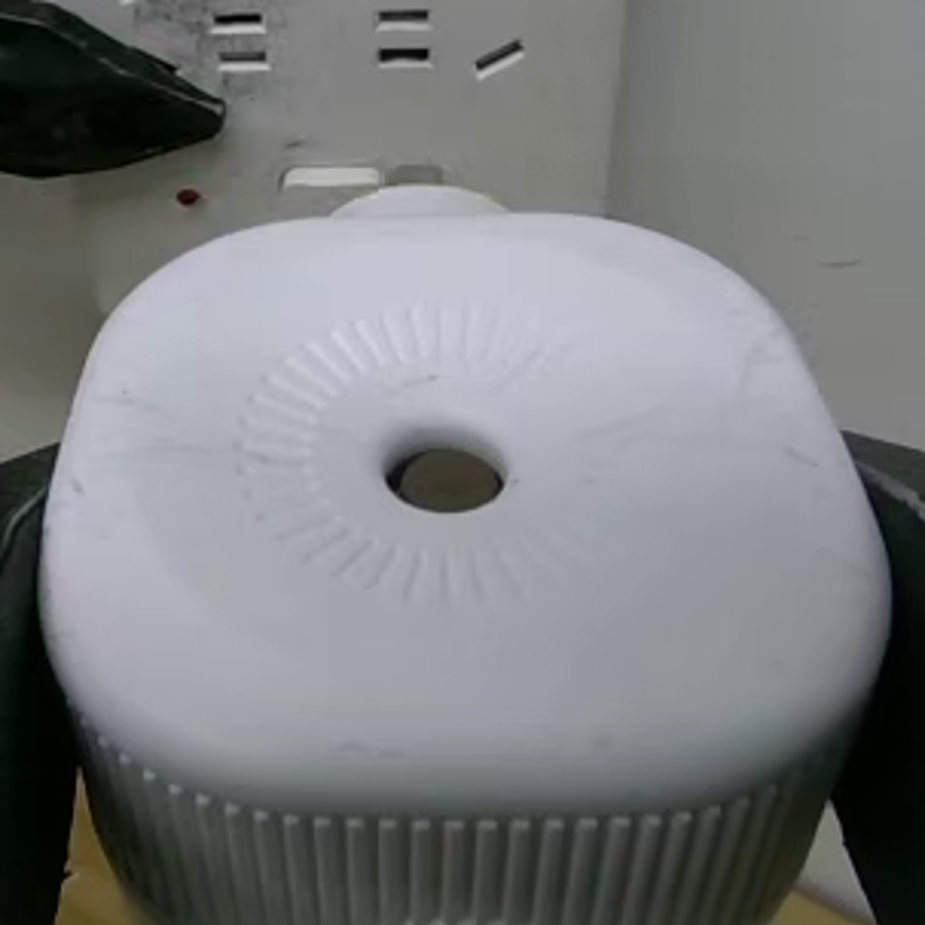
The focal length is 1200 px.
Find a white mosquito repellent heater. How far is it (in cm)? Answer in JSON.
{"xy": [468, 560], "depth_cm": 7.3}
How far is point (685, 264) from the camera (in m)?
0.10
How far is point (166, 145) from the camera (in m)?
0.20
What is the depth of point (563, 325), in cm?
8.9
